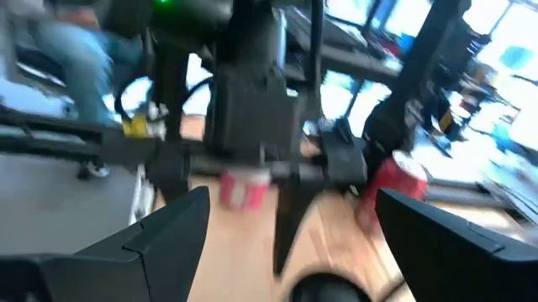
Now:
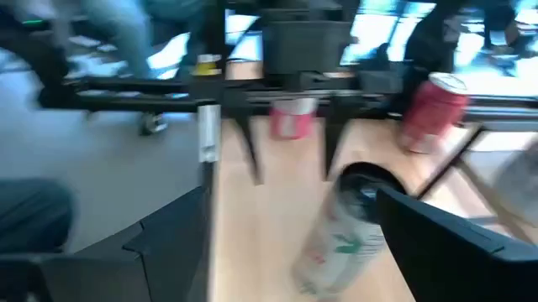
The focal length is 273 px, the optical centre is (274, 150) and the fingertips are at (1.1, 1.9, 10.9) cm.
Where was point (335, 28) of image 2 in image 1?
[300, 100]
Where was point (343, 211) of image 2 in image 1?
out of view
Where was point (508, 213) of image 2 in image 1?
out of view
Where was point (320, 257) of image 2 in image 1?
out of view
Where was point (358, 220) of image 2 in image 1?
out of view
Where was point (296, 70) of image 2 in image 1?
[249, 142]
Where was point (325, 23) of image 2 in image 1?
[290, 93]
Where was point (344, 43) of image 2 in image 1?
[307, 115]
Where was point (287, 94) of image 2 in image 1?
[239, 165]
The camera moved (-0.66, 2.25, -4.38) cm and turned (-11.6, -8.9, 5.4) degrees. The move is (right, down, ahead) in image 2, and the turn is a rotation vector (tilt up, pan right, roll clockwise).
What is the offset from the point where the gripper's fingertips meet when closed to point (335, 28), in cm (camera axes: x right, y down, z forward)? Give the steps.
Match in image 1: (300, 100)
Lens distortion: small
Without the rotation = (300, 100) rotated by (11.6, 8.9, -5.4) degrees = (339, 33)
Parallax in y = 33 - 28 = 5 px, too small to triangulate
Estimated depth ≈ 17.3 cm
Right of the camera = (x - centre x) × depth / focal length = (335 - 274) × 17.3 / 273 = 3.9 cm
Down from the camera = (y - centre y) × depth / focal length = (28 - 150) × 17.3 / 273 = -7.7 cm
Offset = (right, down, depth) - fingertips = (3.9, -7.7, 17.3) - (1.1, 1.9, 10.9) = (2.8, -9.6, 6.4) cm
Between the fingers? no
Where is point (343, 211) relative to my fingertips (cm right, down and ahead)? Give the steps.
Match in image 1: out of view, so can't triangulate
Estimated depth ≈ 18.1 cm
Right of the camera = (x - centre x) × depth / focal length = (343 - 274) × 18.1 / 273 = 4.6 cm
Down from the camera = (y - centre y) × depth / focal length = (211 - 150) × 18.1 / 273 = 4.0 cm
Offset = (right, down, depth) - fingertips = (4.6, 4.0, 18.1) - (1.1, 1.9, 10.9) = (3.5, 2.1, 7.2) cm
Between the fingers? no
